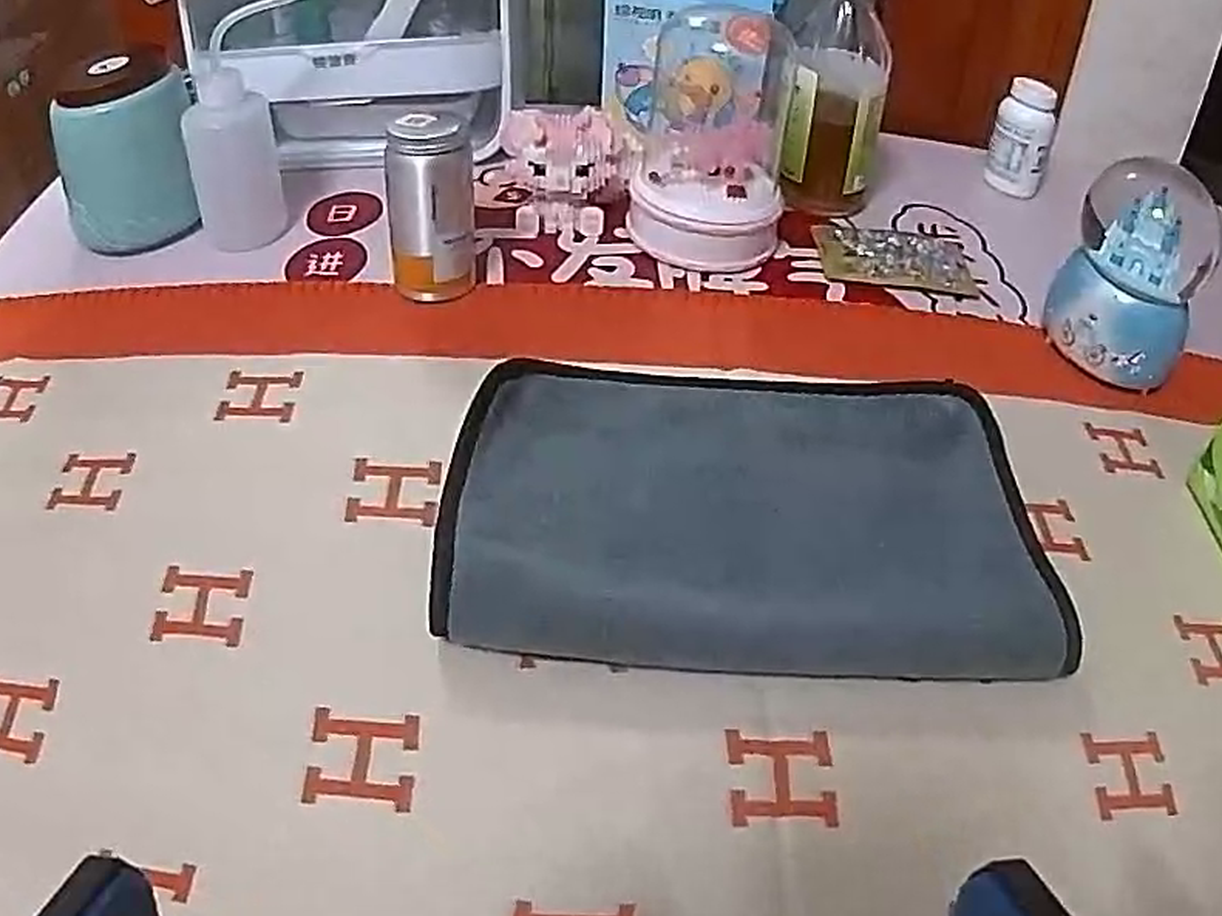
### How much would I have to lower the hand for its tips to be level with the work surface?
225 millimetres.

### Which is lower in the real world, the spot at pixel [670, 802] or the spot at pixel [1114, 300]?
The spot at pixel [670, 802].

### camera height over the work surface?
350 millimetres.

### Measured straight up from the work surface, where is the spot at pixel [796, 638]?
22 millimetres.

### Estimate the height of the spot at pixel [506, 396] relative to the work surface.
19 millimetres.

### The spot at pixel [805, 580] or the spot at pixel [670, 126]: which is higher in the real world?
The spot at pixel [670, 126].

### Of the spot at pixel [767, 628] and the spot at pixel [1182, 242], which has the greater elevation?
The spot at pixel [1182, 242].

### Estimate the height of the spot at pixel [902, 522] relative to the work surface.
15 millimetres.

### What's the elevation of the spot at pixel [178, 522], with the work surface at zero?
0 millimetres.

